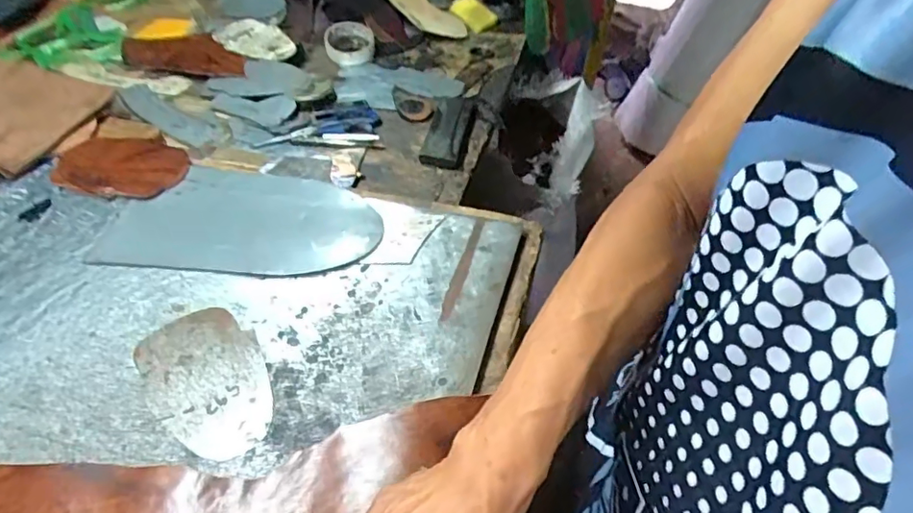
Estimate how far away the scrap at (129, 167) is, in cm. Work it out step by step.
Endpoints: (56, 164), (188, 170)
True span ≈ 16.5 cm
Span in the image = √((188 - 56)² + (170 - 164)²) = 132 px
Focal length ≈ 550 px
Depth = focal length × true span / span in the image = 550 × 16.5 / 132 = 68.8 cm
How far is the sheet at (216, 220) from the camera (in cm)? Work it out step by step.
Endpoints: (119, 213), (382, 232)
True span ≈ 29.9 cm
Span in the image = √((382 - 119)² + (232 - 213)²) = 264 px
Depth = focal length × true span / span in the image = 550 × 29.9 / 264 = 62.3 cm
